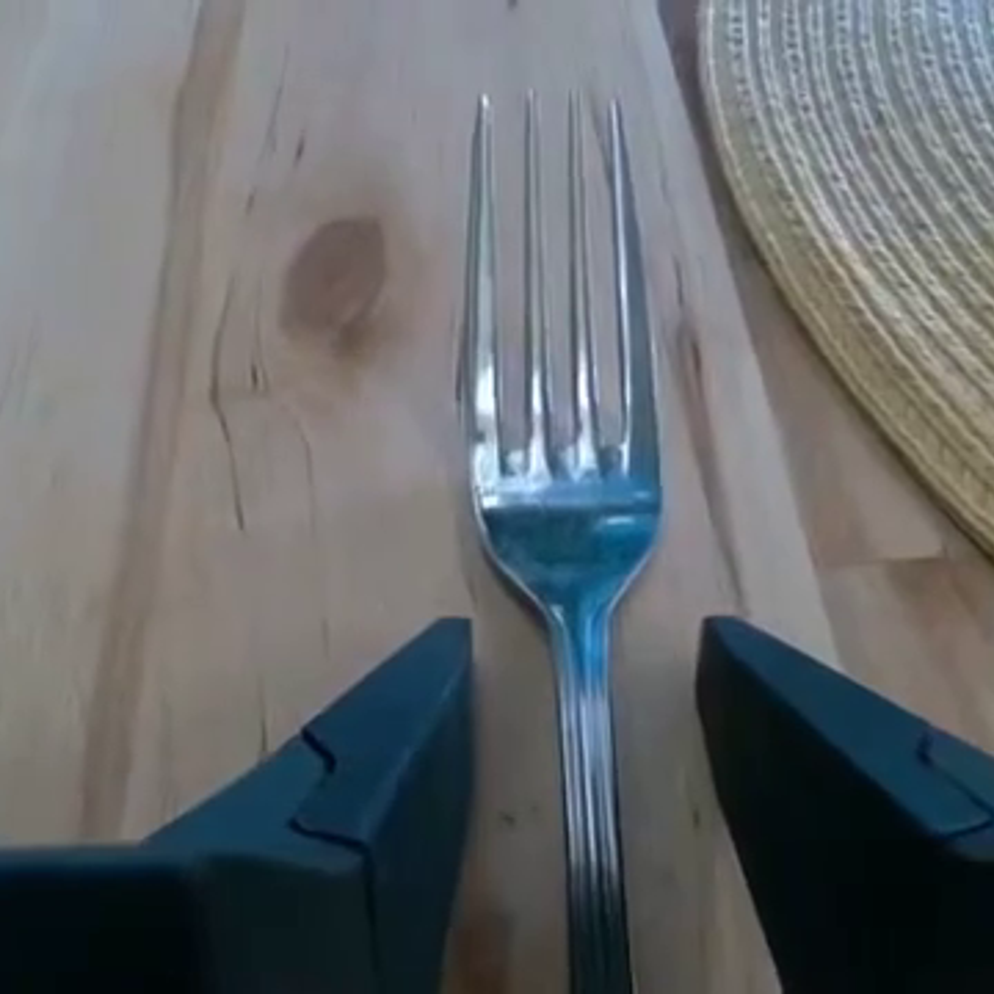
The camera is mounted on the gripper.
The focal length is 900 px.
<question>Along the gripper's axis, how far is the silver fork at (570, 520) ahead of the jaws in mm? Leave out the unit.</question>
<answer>12</answer>
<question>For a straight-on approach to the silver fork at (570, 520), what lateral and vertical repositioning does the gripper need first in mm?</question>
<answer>left: 2, up: 12</answer>
